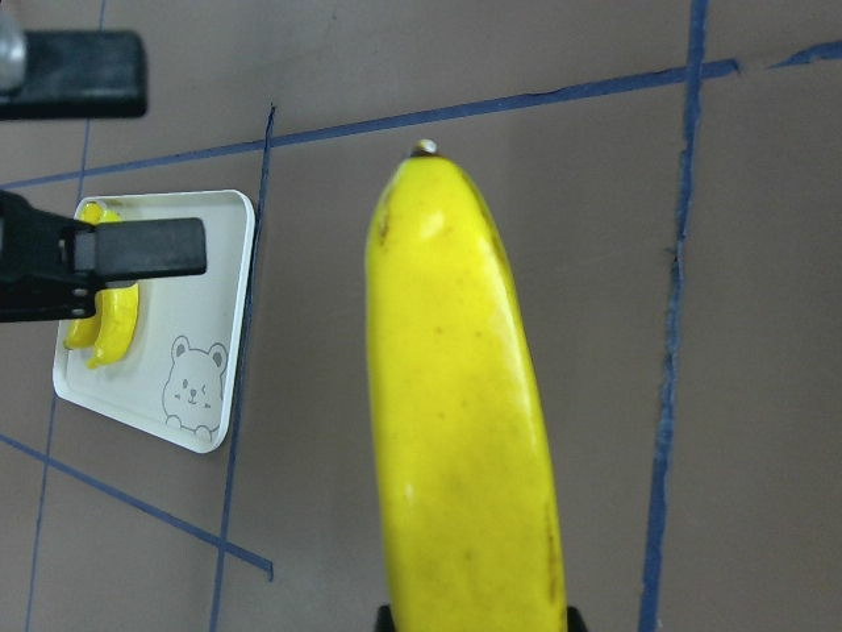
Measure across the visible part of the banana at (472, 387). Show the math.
True size ≈ 3.7 cm
Opposite edges: (369, 398), (534, 382)
Size in the image = √((534 - 369)² + (398 - 382)²) = 166 px
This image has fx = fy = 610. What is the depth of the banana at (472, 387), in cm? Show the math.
Depth = focal length · true size / size in the image = 610 · 3.7 / 166 = 13.6 cm
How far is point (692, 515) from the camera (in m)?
0.347
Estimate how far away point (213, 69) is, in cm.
67.7
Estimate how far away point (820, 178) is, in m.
0.325
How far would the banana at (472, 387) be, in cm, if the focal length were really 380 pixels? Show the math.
Depth = focal length · true size / size in the image = 380 · 3.7 / 166 = 8.5 cm
